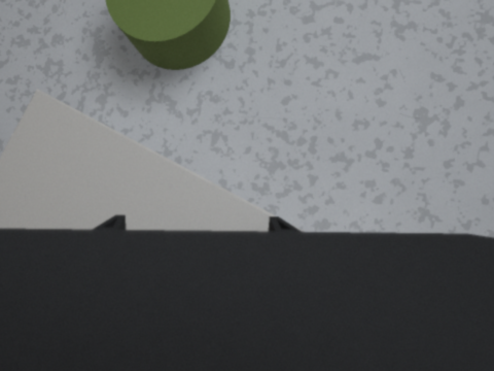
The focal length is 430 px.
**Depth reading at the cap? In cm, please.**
17.2

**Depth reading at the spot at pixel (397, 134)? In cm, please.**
18.0

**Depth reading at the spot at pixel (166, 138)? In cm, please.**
20.0

